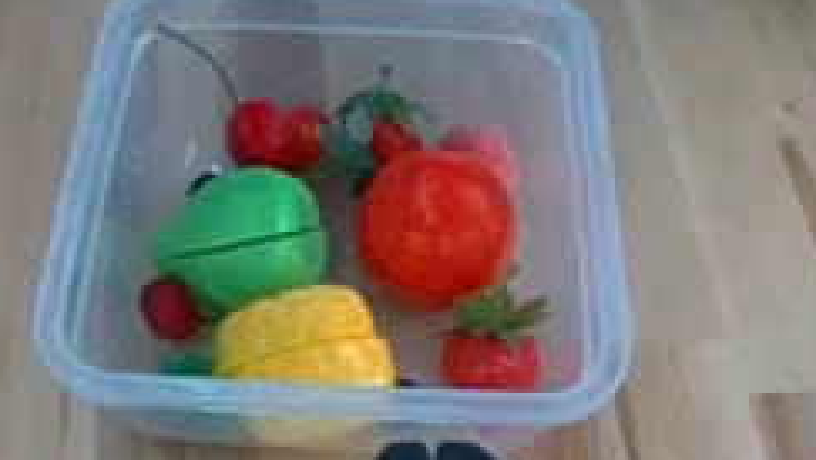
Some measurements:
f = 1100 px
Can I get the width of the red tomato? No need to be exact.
2 inches.
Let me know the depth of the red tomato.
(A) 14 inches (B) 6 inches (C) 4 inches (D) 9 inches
A
